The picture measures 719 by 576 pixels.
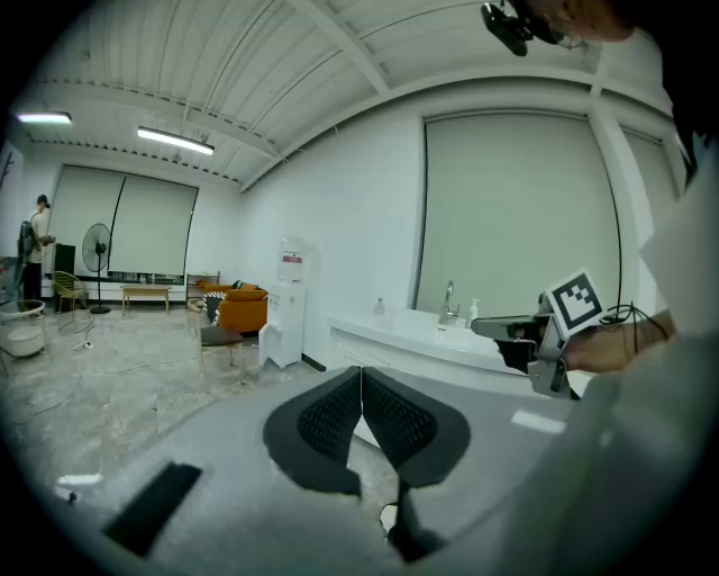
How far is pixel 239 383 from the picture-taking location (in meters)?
1.16

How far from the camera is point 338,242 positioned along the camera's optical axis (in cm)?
151.5

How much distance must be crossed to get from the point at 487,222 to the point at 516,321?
43.73 inches

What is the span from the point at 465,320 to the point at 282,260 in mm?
1607

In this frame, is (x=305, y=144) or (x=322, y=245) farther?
(x=305, y=144)

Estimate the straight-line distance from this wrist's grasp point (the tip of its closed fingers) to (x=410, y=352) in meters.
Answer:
0.58

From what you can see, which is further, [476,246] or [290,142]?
[290,142]

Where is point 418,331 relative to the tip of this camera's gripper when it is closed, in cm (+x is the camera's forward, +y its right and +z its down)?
(70.8, 28.5, 18.0)

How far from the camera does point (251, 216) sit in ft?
9.58

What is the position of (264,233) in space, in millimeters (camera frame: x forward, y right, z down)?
(2451, -1543, -835)

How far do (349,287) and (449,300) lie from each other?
780 millimetres

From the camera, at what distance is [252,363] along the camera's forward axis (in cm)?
149.5

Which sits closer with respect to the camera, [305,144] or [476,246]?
[476,246]

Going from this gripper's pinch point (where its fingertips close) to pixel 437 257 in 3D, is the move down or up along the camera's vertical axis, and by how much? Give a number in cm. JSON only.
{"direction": "up", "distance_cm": 25.8}

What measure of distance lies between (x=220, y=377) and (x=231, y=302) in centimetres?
89.2

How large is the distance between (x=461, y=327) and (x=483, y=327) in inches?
29.77

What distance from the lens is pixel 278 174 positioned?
241.5 centimetres

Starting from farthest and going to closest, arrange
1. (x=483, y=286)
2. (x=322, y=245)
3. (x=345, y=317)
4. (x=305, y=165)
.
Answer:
(x=305, y=165), (x=322, y=245), (x=483, y=286), (x=345, y=317)

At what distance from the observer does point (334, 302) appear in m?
1.50

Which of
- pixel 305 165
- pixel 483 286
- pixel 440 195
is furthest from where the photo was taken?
pixel 305 165

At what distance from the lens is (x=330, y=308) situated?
1520 mm

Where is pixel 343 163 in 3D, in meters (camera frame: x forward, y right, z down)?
(1.562, -0.184, -1.287)

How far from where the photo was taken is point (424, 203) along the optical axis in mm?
1209

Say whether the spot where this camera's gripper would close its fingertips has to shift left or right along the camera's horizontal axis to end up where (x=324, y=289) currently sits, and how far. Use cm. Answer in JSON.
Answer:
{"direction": "left", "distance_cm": 35.4}

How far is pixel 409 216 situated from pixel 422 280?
477 millimetres

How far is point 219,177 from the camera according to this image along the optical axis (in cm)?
277.2

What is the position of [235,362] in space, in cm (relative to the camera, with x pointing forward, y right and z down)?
(142.8, -129.2, 80.1)
